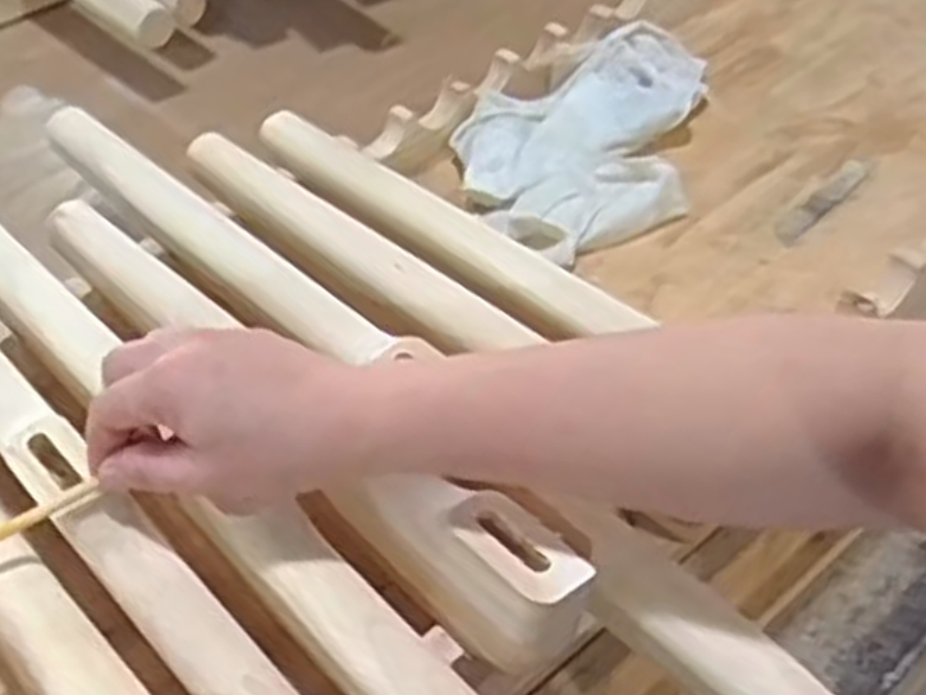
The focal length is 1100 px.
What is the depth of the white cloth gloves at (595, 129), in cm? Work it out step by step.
Opposite edges: (467, 202), (708, 83)
Physical size: about 18.9 cm
Size in the image = sqrt((708 - 467)^2 + (202 - 83)^2) = 269 px
Distance = focal length * physical size / size in the image = 1100 * 18.9 / 269 = 77.3 cm
